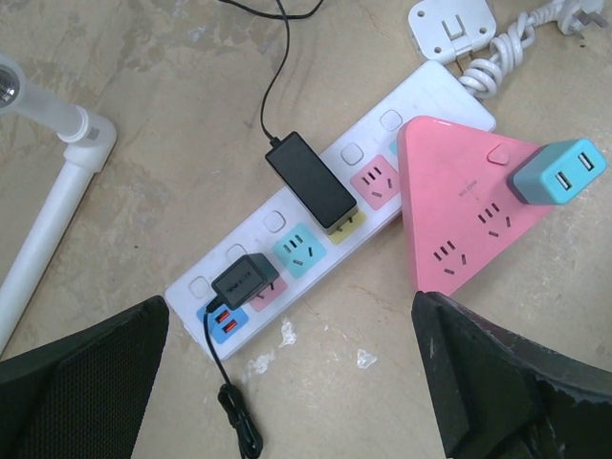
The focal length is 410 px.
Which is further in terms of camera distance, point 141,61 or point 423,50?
point 141,61

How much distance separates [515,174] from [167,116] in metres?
0.31

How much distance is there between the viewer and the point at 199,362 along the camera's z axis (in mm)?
372

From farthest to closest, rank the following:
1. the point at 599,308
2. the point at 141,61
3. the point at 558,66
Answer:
the point at 141,61 > the point at 558,66 > the point at 599,308

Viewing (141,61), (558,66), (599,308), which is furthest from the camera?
(141,61)

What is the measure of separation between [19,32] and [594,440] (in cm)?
56.3

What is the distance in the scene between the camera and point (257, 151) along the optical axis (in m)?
0.38

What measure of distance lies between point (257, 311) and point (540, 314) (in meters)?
0.23

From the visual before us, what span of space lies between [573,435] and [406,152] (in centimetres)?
24.6

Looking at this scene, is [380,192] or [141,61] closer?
[380,192]

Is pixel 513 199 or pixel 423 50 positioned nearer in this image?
pixel 513 199

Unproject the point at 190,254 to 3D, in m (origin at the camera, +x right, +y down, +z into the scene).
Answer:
(-0.106, 0.023, 0.383)

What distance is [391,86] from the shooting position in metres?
0.36

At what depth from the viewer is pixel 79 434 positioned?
9.4cm

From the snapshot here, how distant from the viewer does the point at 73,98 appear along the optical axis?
0.42m

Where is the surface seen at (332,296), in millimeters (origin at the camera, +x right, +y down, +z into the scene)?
(23, 59, 358)

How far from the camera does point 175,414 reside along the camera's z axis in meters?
0.37

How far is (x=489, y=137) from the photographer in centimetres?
28.8

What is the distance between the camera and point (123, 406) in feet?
0.37

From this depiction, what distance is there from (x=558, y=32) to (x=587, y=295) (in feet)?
0.74

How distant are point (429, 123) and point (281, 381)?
0.24 metres

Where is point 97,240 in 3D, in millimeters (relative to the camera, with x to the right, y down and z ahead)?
(-201, 11, 400)

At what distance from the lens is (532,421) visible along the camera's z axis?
0.242ft
